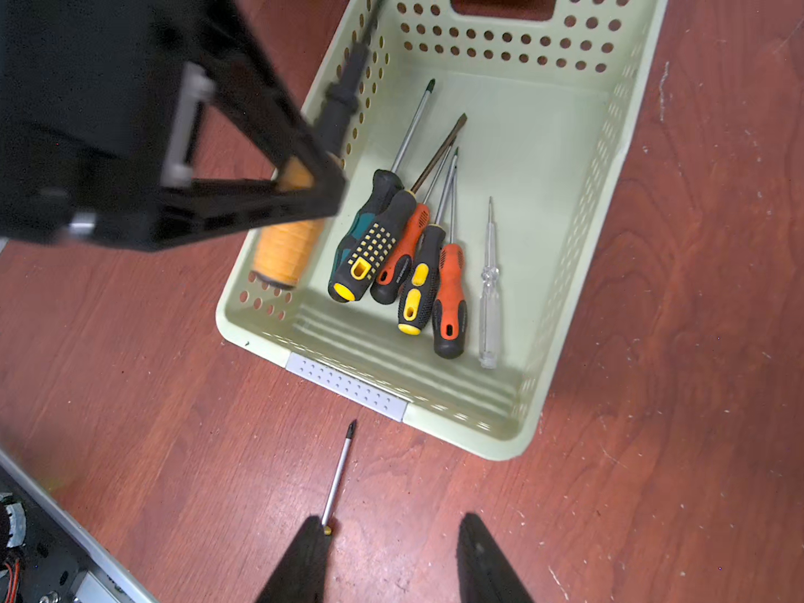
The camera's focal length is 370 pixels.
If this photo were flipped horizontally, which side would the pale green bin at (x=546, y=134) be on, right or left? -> left
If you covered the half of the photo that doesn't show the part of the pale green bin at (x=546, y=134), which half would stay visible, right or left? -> right
